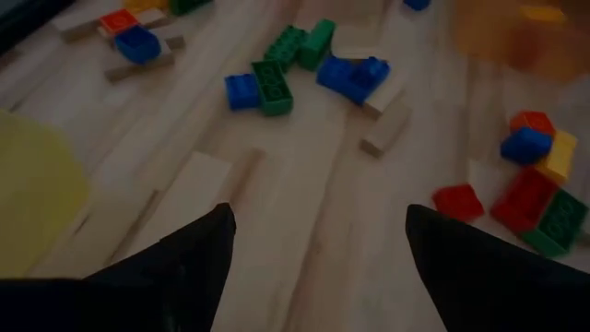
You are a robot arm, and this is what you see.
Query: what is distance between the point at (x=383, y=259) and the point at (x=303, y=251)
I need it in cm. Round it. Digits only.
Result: 7
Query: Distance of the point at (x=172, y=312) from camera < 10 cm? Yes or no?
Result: yes
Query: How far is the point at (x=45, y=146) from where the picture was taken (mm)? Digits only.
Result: 218
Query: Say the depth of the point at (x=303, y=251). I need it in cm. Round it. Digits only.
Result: 26
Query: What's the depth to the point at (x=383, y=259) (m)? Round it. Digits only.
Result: 0.26
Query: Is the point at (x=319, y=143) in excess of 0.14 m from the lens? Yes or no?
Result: yes
